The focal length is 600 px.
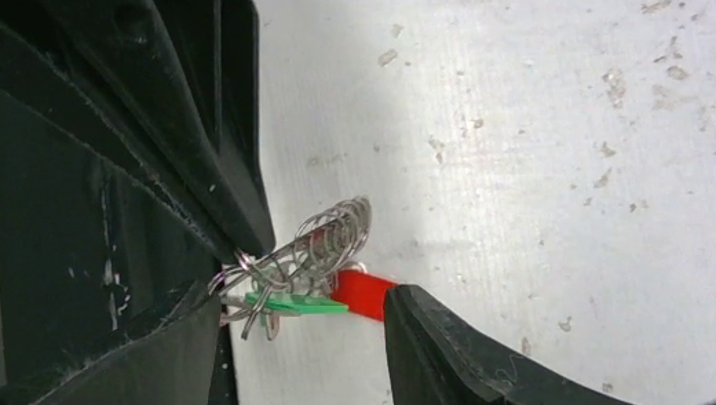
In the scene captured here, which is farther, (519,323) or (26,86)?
(519,323)

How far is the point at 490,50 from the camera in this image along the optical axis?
340mm

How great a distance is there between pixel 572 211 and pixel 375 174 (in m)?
0.106

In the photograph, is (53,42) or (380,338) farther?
(380,338)

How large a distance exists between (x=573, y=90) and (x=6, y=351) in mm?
355

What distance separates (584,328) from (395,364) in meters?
0.215

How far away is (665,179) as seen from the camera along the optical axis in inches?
12.82

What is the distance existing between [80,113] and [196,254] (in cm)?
20.4

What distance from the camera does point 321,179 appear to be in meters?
0.335

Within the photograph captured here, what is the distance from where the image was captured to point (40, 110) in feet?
0.451

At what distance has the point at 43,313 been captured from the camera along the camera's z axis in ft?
1.094

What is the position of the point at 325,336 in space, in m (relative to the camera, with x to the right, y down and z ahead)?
(-0.018, 0.073, 0.324)

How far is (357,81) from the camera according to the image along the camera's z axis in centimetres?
34.1

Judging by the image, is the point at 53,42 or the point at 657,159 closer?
the point at 53,42

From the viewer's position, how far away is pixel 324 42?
1.134 feet

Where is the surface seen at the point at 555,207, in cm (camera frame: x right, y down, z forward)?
(10.4, 0.3, 32.7)

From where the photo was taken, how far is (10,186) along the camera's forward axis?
0.344 meters

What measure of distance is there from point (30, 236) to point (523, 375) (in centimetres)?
33.3

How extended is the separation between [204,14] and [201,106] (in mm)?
25

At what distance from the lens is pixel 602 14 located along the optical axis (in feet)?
1.112

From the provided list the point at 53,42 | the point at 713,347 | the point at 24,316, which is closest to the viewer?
the point at 53,42

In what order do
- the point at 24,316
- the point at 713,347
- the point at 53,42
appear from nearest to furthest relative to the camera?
the point at 53,42 → the point at 713,347 → the point at 24,316

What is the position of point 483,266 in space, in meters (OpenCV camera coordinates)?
(0.067, 0.034, 0.325)
